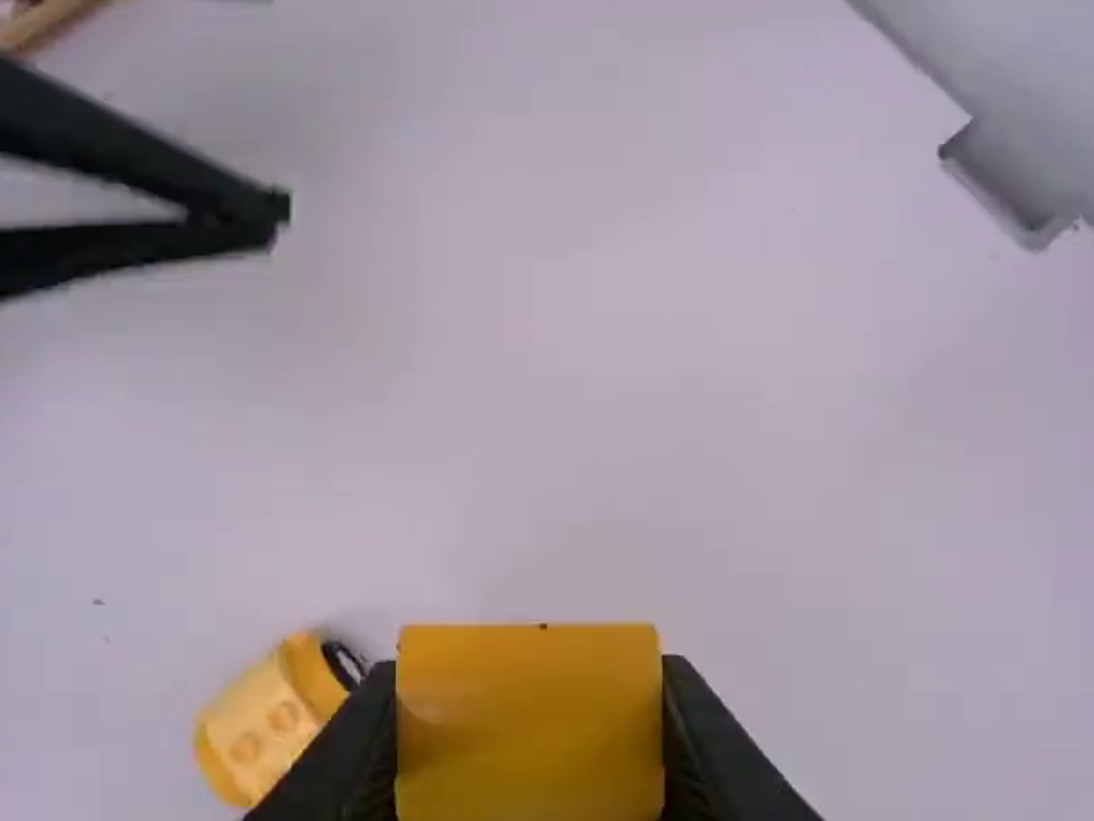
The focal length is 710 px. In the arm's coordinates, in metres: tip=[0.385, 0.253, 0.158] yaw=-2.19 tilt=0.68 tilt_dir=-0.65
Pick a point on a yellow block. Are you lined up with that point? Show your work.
Yellow block: at (529, 722)
Spot straight below the gripper: (540, 699)
Gap right in the image ≈ -0.002 m
Gap up in the image ≈ -0.001 m
Image right, in the arm's axes = (cos(yaw), sin(yaw)) = (cos(-2.19), sin(-2.19)) = (-0.580, -0.814)
Image up, in the arm's axes = (-sin(yaw), cos(yaw)) = (0.814, -0.580)
Move = gap right × image right + gap up × image up = -0.002 × (-0.580, -0.814) + (-0.001) × (0.814, -0.580) = (0.000, 0.002) m
Goal = tip + move = (0.385, 0.253) + (0.000, 0.002) = (0.385, 0.255) m
Length of the move = √(0.000² + 0.002²) = 0.002 m
Lined up (within 0.02 m)? 0.002 < 0.02, so yes
